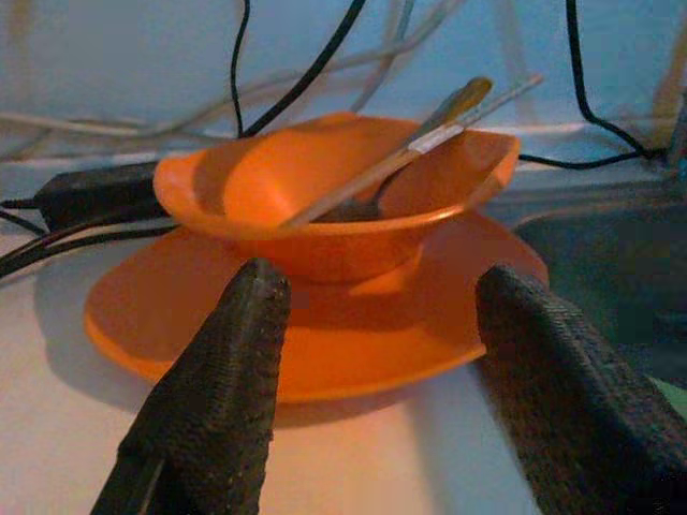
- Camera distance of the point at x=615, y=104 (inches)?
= 15.3
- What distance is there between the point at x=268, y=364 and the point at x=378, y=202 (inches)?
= 7.7
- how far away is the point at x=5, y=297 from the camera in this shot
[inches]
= 10.2
